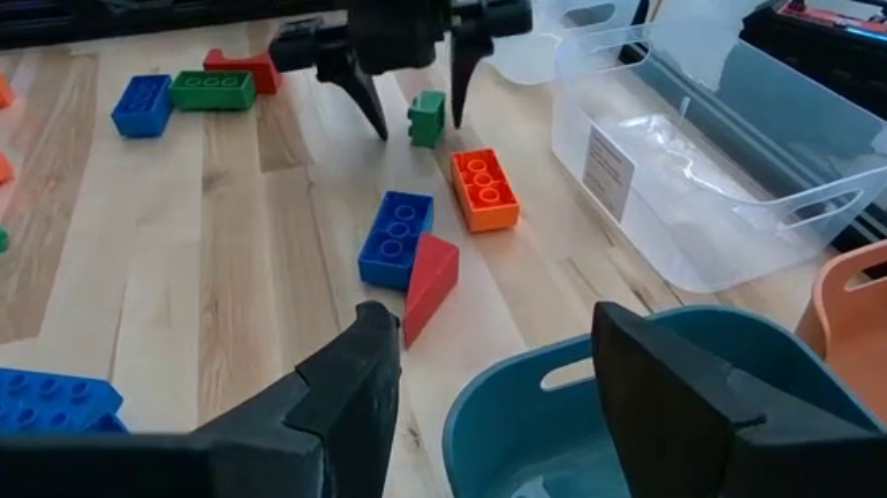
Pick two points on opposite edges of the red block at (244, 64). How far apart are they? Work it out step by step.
Physical size ≈ 6.9 cm
Opposite edges: (212, 50), (280, 80)
Size in the image = √((280 − 212)² + (80 − 50)²) = 74 px
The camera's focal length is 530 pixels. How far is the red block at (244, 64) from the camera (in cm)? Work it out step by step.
Depth = focal length × physical size / size in the image = 530 × 6.9 / 74 = 49.4 cm
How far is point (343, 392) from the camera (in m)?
0.07
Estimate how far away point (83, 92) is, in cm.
48.2
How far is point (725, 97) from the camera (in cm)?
42.0
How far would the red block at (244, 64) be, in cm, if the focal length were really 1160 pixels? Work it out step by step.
Depth = focal length × physical size / size in the image = 1160 × 6.9 / 74 = 108.2 cm
